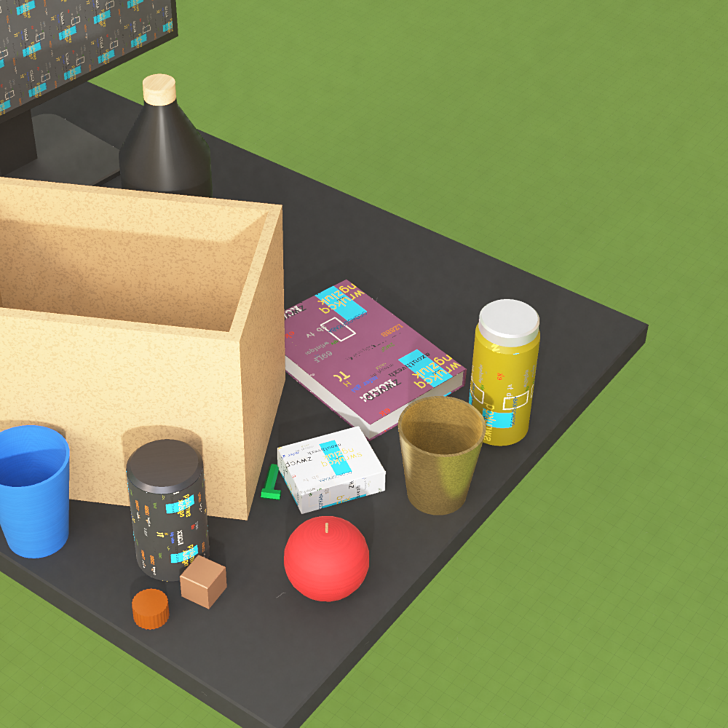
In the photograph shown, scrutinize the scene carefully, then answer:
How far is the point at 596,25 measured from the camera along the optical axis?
363.4cm

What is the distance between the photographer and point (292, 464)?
55.61 inches

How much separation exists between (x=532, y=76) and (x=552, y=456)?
1.246 meters

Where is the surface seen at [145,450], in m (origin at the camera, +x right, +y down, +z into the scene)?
(-0.189, 0.075, 1.289)

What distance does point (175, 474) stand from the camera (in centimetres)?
126.8

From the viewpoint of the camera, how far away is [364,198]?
3.064 meters

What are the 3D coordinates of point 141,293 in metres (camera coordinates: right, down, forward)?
(-0.221, -0.071, 1.480)

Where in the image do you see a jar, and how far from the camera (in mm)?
(504, 369), 1402 mm

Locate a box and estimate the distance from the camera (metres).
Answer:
(330,469), 1.409 metres

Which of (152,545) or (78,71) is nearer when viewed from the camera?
(152,545)

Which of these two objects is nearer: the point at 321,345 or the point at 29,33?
the point at 321,345

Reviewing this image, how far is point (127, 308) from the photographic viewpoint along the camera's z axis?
58.90 inches

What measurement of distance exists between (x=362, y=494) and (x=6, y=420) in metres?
0.337

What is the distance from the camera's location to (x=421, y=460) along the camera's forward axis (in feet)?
4.427

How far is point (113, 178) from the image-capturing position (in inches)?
71.25

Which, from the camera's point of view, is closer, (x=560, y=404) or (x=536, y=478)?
(x=560, y=404)

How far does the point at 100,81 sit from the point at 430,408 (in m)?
2.202

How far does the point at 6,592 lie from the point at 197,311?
955 millimetres

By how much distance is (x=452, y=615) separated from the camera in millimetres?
2251
